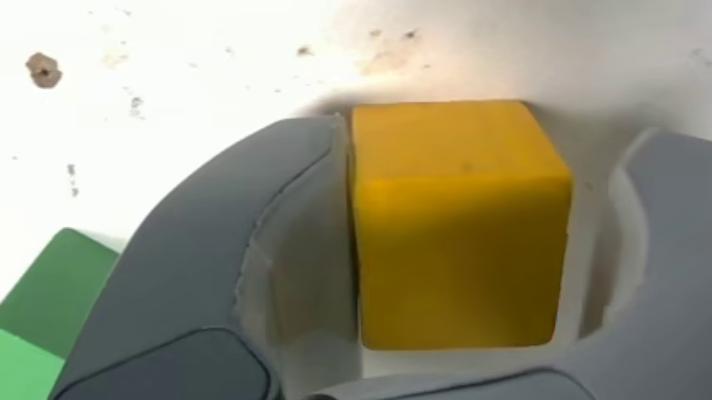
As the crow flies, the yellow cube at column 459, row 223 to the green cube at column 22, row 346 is 3.7 inches.
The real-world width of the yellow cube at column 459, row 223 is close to 1.5 inches.
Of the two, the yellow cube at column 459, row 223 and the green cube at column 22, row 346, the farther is the green cube.
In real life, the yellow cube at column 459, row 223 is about 2.1 inches long.
